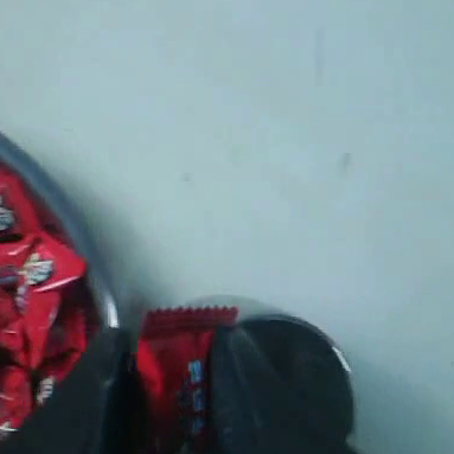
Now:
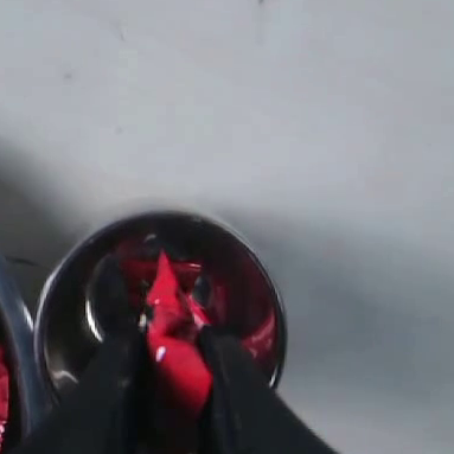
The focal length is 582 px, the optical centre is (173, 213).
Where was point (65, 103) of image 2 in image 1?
[177, 202]
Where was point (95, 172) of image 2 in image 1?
[184, 263]
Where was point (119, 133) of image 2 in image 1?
[211, 237]
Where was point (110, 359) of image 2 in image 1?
on the gripper
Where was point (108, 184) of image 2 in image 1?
[192, 276]
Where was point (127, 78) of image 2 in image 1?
[229, 197]
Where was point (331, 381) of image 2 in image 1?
out of view
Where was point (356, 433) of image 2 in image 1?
out of view
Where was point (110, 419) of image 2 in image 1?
on the gripper
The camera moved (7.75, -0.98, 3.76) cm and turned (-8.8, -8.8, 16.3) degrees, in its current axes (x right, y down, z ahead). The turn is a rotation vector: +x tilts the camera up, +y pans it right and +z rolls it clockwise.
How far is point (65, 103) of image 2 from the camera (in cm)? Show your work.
In image 1: (177, 202)
Lens distortion: small
Corrected for the turn = (177, 202) rotated by (8.8, 8.8, -16.3) degrees = (251, 98)
Parallax in x = 251 - 65 = 186 px
Pixels from centre = 251 - 173 = 78 px
Depth = (focal length · move right - pixels from centre · move ahead) / parallax = (582 · 7.75 - 78 · 3.76) / 186 = (4510.5 - 293.28) / 186 = 4217.22 / 186 = 22.7 cm
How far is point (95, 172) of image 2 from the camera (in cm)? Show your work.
In image 1: (184, 263)
Lens distortion: small
Corrected for the turn = (184, 263) rotated by (8.8, 8.8, -16.3) degrees = (274, 157)
Parallax in x = 274 - 95 = 179 px
Pixels from centre = 274 - 173 = 101 px
Depth = (focal length · move right - pixels from centre · move ahead) / parallax = (582 · 7.75 - 101 · 3.76) / 179 = (4510.5 - 379.76) / 179 = 4130.74 / 179 = 23.1 cm
